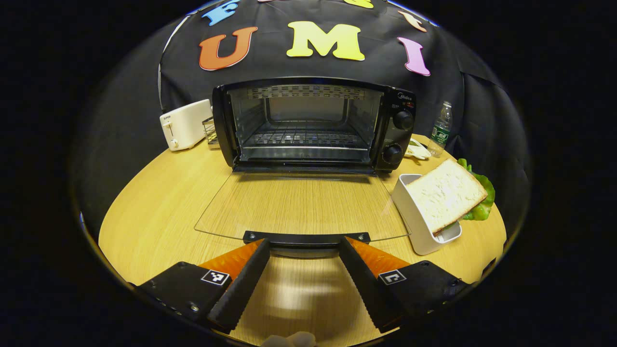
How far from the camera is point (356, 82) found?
168mm

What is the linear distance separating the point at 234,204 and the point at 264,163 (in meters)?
0.096

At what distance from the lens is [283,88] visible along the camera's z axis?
7.29 inches

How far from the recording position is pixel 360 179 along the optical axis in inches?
10.60

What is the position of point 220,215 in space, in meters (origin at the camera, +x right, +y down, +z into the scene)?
(-0.128, 0.065, 0.197)

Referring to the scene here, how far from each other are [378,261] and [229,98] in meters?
0.286

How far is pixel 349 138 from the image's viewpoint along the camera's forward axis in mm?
314

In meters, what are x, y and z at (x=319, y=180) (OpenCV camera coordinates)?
(0.022, 0.007, 0.269)

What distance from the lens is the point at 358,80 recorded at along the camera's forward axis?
0.548 ft

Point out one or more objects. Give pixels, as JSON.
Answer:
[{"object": "wooden table", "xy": [154, 212]}]

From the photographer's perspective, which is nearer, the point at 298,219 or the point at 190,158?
the point at 298,219

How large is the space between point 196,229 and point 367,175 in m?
0.303

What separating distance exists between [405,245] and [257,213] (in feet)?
0.694

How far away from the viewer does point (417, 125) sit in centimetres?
58.1

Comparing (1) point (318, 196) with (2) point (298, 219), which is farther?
(1) point (318, 196)

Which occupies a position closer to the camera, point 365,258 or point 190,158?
point 365,258

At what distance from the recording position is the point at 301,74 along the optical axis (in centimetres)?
48.9

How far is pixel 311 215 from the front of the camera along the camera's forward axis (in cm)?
20.5
